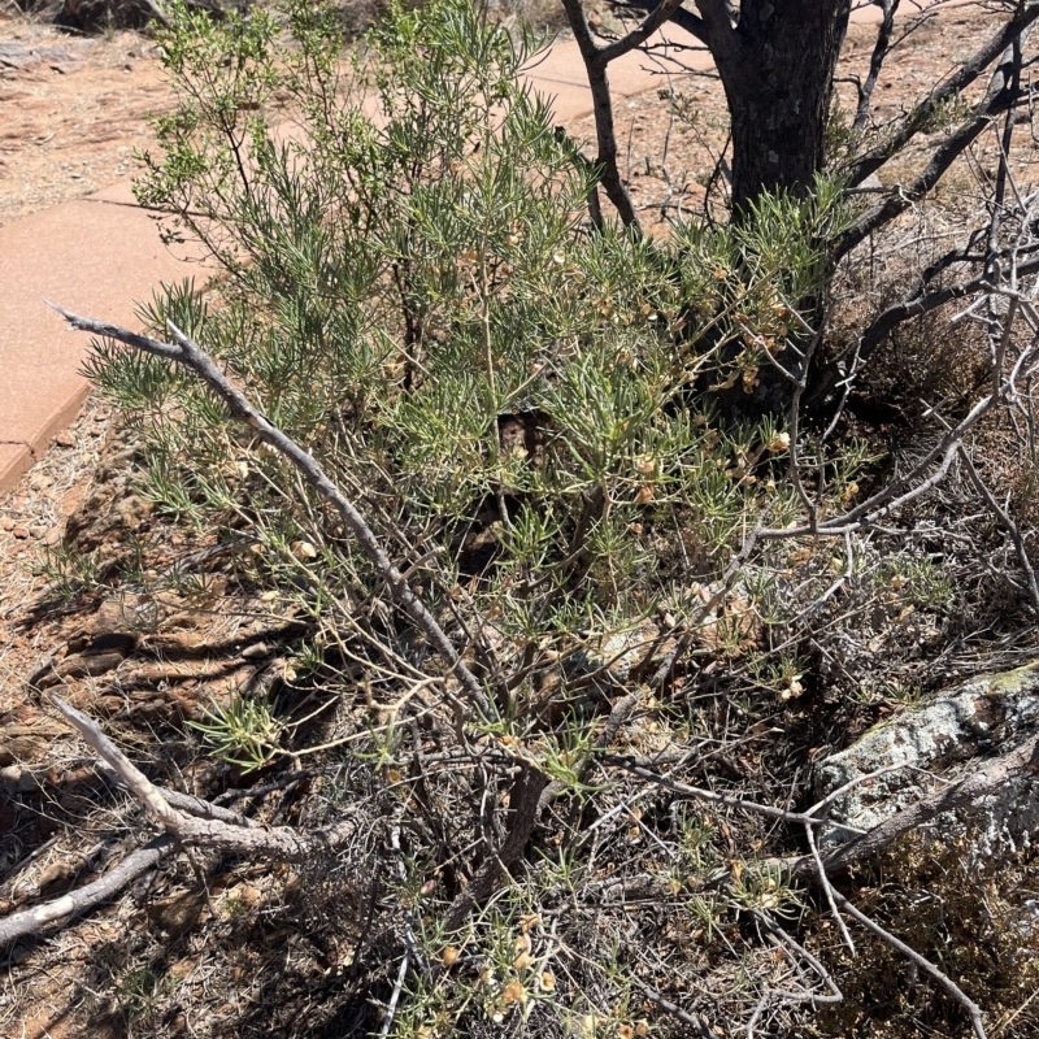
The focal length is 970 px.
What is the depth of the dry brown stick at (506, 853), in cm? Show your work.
Opposite edges: (539, 770), (456, 928)
Physical span: about 41.6 cm
Span in pixels = sqrt((539 - 456)^2 + (928 - 770)^2) = 178 px
Depth = focal length * physical span / span in pixels = 970 * 41.6 / 178 = 226.7 cm
